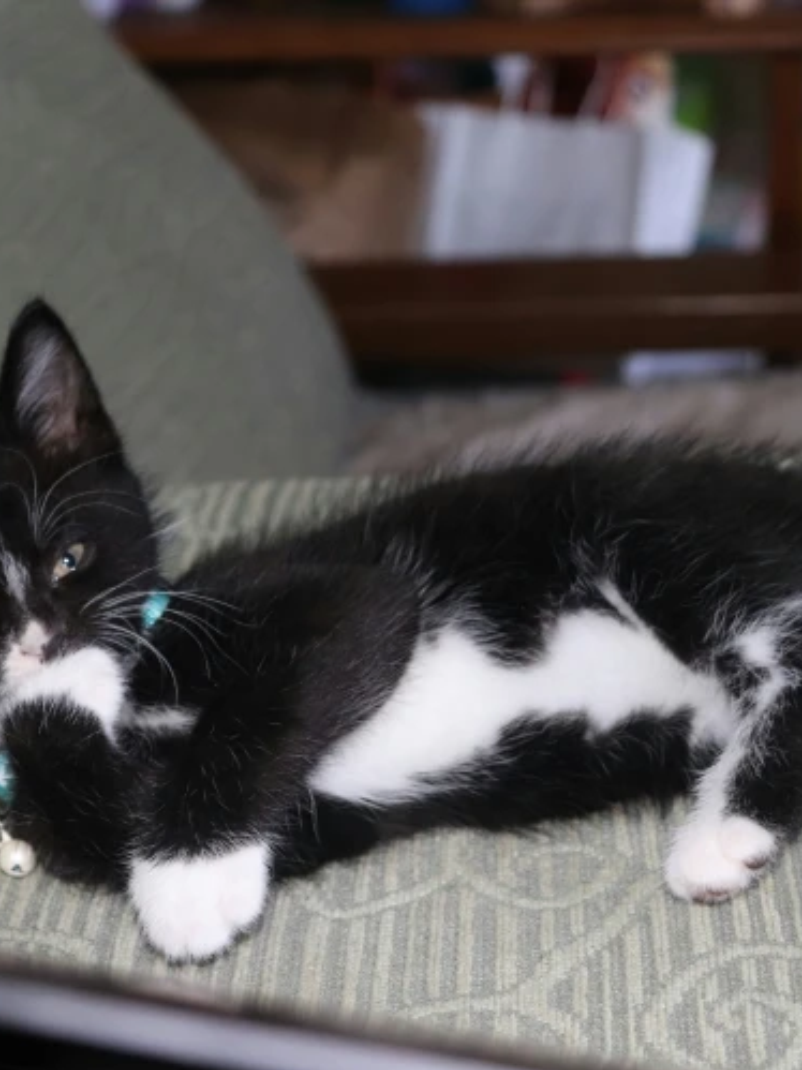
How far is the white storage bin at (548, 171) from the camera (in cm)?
120.4
